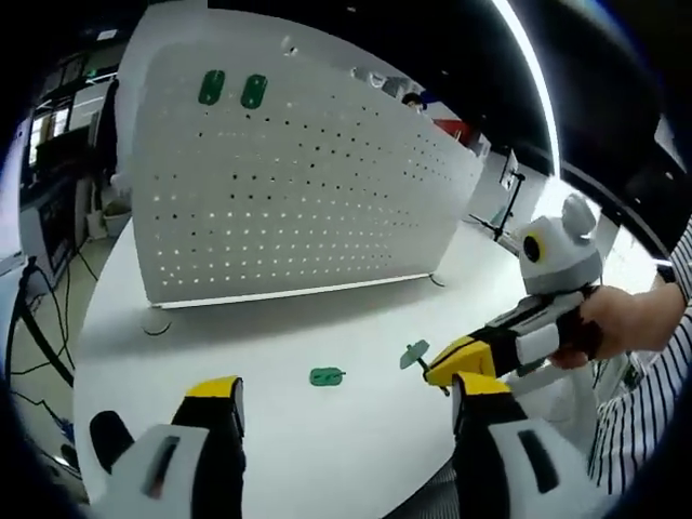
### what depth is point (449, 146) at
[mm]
395

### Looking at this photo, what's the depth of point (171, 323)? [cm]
26.2

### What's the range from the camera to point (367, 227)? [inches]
16.4

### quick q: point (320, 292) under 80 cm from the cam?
yes

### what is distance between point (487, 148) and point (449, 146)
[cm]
508.2

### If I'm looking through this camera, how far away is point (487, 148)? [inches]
149.8

